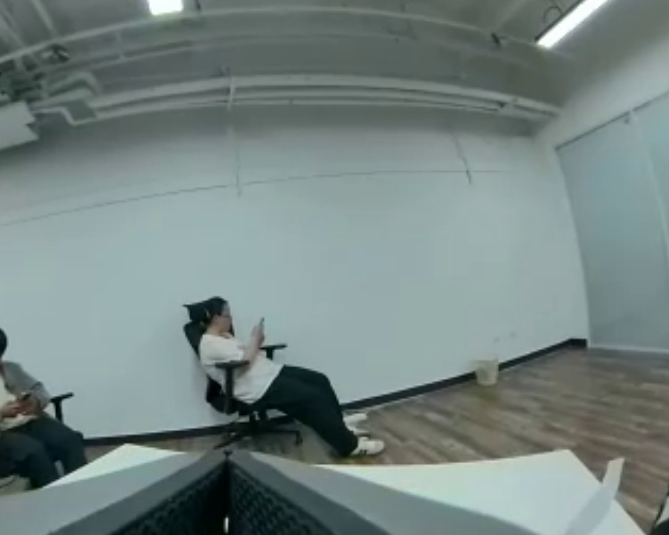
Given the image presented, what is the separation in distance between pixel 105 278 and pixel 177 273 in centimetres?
62.3

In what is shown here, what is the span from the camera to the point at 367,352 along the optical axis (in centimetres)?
296.1

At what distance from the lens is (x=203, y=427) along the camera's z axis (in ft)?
7.649

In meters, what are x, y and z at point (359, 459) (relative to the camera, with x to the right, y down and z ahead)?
(0.229, 1.311, 2.082)

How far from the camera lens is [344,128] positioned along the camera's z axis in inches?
125.04

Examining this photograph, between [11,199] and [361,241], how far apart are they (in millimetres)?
3265

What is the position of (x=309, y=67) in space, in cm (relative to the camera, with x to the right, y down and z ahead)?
(-14.2, -192.7, 289.4)

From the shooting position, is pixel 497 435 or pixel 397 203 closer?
pixel 497 435

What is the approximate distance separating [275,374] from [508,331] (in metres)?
2.746

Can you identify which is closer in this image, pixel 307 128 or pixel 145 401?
pixel 145 401

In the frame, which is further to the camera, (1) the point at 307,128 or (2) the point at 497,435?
(1) the point at 307,128

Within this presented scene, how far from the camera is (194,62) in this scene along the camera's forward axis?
244.5 centimetres

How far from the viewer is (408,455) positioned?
209.5 cm

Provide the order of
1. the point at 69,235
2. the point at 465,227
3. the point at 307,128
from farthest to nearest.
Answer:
the point at 465,227
the point at 307,128
the point at 69,235

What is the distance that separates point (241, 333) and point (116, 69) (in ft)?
8.449

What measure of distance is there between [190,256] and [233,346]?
87.5 cm

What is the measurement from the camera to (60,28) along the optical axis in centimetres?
166.0

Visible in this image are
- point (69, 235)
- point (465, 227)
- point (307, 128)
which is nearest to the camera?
point (69, 235)

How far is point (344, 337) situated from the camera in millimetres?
2891

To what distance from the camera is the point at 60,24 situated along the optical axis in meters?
1.628

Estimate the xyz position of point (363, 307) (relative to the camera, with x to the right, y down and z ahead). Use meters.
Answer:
(0.266, 0.364, 2.988)

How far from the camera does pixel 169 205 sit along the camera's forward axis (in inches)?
96.19

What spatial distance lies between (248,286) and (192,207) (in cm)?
83.1
